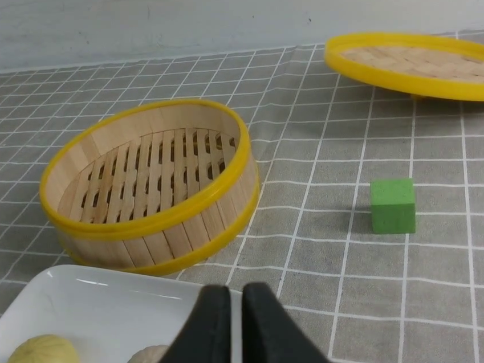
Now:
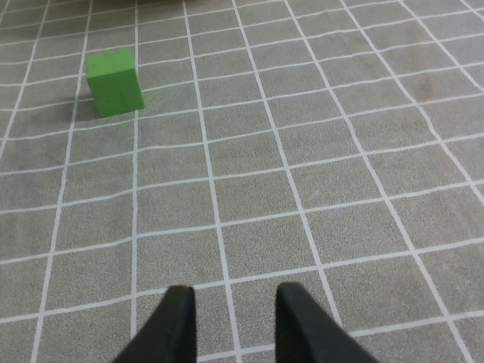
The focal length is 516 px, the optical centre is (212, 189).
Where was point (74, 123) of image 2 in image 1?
[350, 234]
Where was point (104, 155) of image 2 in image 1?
[376, 274]
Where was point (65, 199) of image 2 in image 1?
[341, 309]
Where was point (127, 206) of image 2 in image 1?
[395, 333]
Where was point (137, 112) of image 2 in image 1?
[407, 236]
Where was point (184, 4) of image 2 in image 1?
[463, 121]
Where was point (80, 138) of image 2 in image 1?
[355, 251]
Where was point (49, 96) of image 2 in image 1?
[330, 201]
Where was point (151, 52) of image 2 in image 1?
[425, 172]
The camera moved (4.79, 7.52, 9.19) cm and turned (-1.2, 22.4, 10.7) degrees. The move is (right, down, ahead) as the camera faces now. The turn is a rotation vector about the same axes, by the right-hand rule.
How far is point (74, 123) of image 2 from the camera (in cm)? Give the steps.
Same point in image 1: (350, 234)
Lens distortion: small
Corrected for the turn = (350, 234) rotated by (1.2, -22.4, -10.7) degrees = (151, 215)
Parallax in y = 215 - 123 = 92 px
Pixels from centre = 215 - 189 = 26 px
Depth = (focal length * move down - pixels from centre * move ahead) / parallax = (516 * 7.52 - 26 * 9.19) / 92 = (3880.32 - 238.94) / 92 = 3641.38 / 92 = 39.6 cm
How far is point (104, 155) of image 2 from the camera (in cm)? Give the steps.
Same point in image 1: (376, 274)
Lens distortion: small
Corrected for the turn = (376, 274) rotated by (1.2, -22.4, -10.7) degrees = (181, 247)
Parallax in y = 247 - 155 = 92 px
Pixels from centre = 247 - 189 = 58 px
Depth = (focal length * move down - pixels from centre * move ahead) / parallax = (516 * 7.52 - 58 * 9.19) / 92 = (3880.32 - 533.02) / 92 = 3347.3 / 92 = 36.4 cm
